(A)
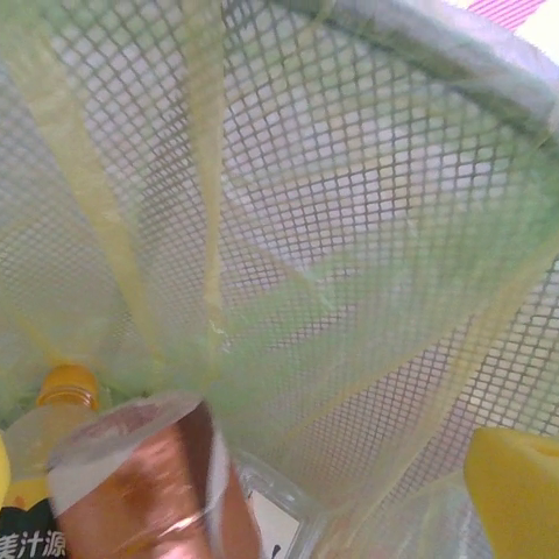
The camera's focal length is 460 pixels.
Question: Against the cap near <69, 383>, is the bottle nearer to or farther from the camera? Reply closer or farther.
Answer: Closer

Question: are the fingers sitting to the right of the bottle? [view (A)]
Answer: Yes

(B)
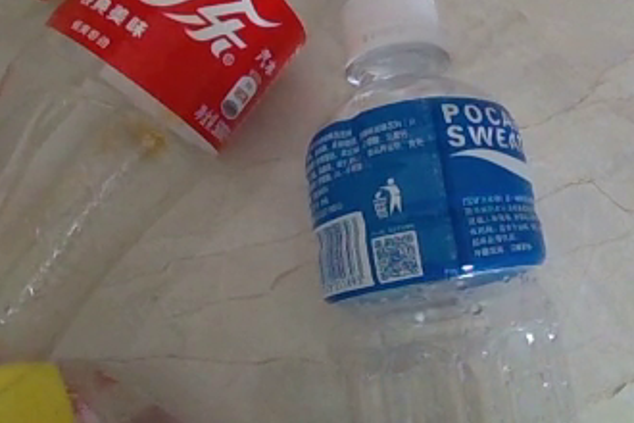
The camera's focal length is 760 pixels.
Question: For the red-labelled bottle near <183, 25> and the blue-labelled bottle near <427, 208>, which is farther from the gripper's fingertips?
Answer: The red-labelled bottle

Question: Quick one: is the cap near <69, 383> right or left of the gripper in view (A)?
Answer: Left

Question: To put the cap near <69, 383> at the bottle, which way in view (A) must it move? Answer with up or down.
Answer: Down

